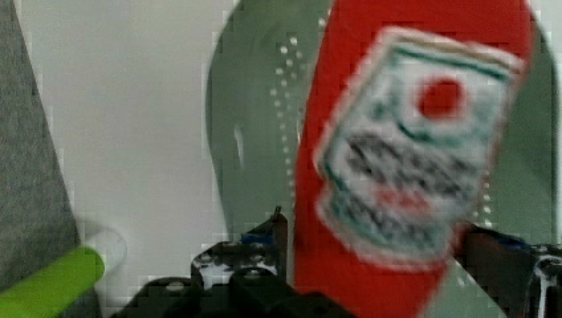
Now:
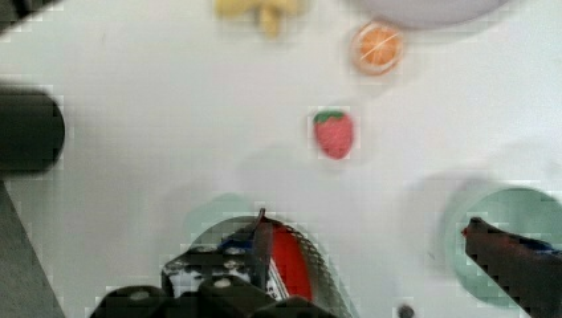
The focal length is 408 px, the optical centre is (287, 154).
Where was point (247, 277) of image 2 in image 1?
on the gripper
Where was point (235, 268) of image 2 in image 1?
on the gripper
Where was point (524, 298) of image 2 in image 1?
on the gripper
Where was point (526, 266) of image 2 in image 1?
on the gripper
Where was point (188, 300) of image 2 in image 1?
on the gripper
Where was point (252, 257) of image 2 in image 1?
on the gripper
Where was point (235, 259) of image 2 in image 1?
on the gripper
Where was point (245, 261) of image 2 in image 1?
on the gripper
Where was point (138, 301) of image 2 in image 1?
on the gripper
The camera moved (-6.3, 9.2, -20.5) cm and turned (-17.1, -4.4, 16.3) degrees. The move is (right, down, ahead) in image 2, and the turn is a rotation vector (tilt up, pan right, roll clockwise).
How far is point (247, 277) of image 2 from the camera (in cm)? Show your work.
In image 1: it moves with the camera, so can't triangulate
Depth ≈ 11.1 cm
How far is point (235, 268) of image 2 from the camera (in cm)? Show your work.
In image 1: it moves with the camera, so can't triangulate
Depth ≈ 11.4 cm
